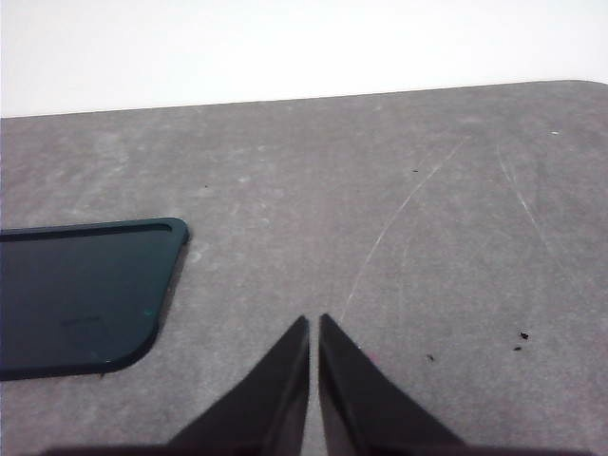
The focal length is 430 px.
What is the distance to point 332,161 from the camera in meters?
0.486

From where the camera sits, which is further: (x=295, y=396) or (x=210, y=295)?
(x=210, y=295)

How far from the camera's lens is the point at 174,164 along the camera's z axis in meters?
0.498

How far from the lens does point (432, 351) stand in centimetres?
25.7

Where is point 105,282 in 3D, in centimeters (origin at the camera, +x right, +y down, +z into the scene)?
(-15.3, 4.2, 32.1)

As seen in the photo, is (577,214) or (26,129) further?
(26,129)

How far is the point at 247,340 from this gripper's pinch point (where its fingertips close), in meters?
0.160

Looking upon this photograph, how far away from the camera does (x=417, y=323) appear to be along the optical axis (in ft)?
0.907

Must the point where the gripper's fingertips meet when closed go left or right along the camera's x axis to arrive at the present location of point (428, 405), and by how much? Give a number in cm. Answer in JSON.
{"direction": "right", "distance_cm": 6.1}

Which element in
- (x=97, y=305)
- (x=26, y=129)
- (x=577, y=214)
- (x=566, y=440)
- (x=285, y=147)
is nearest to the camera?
(x=566, y=440)

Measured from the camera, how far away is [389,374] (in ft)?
0.803

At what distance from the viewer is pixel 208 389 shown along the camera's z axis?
0.244 metres

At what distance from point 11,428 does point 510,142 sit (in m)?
0.529

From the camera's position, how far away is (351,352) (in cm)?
9.7

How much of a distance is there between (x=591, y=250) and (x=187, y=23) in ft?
1.892

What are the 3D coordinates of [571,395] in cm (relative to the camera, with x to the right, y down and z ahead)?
(13.8, 9.0, 22.8)

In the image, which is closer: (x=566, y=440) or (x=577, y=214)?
(x=566, y=440)

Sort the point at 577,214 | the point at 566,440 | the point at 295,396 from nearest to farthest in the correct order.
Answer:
the point at 295,396 < the point at 566,440 < the point at 577,214

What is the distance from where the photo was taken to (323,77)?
66.8cm

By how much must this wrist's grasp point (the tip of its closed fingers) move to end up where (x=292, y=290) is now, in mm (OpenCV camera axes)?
(-15, 16, 186)

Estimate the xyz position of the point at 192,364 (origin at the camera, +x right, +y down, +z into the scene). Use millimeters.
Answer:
(-72, 83, 259)

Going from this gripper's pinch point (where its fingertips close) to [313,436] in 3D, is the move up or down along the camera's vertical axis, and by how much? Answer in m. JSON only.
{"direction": "down", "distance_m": 0.076}

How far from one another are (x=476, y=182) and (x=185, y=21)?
1.525 ft

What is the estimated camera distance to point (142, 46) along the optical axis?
0.630 meters

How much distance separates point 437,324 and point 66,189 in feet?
1.318

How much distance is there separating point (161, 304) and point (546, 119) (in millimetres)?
528

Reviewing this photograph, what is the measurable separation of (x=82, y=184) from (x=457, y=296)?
39.9 cm
